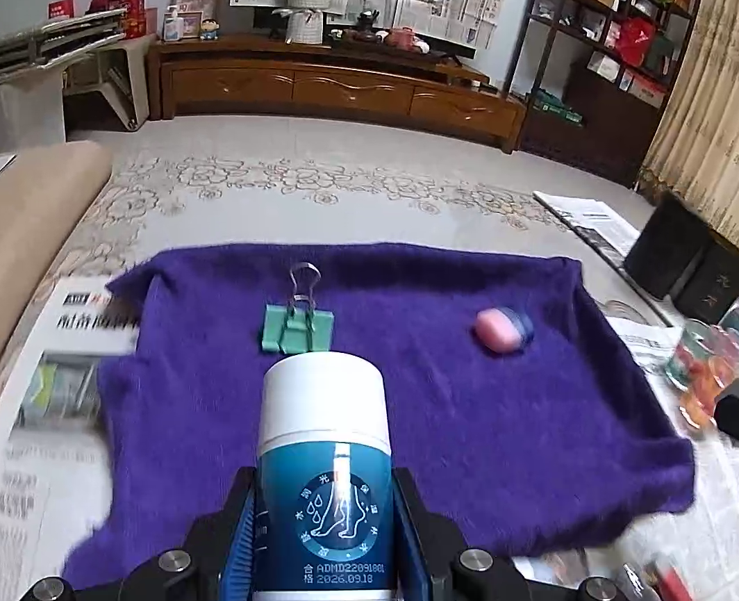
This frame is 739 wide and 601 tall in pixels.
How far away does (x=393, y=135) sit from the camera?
187.2 cm

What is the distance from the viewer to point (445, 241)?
399 millimetres

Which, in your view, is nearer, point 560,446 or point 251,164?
point 560,446

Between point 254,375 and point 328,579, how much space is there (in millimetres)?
170

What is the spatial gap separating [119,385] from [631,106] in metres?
2.82

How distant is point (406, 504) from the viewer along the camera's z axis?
88mm

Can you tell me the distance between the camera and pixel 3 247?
0.23 meters

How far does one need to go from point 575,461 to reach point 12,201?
1.558ft

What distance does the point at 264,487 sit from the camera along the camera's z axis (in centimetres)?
8.8

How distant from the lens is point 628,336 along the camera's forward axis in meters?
0.35

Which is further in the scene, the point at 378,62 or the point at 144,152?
the point at 378,62

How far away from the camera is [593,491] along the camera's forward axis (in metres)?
0.18

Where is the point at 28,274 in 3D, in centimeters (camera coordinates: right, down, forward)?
(-25.2, -3.2, 24.7)

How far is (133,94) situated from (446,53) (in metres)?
1.46

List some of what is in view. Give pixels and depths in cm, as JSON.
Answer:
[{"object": "small pink-and-blue eraser-like block", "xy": [502, 328], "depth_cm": 28.0}, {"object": "purple fuzzy towel", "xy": [469, 417], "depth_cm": 23.9}, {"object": "white-and-teal cylindrical bottle", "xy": [325, 501], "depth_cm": 8.1}]

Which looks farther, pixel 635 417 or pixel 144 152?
pixel 144 152

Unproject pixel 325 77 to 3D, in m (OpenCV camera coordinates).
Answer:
(-0.169, -1.020, 1.745)

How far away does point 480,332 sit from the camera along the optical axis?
0.29 metres
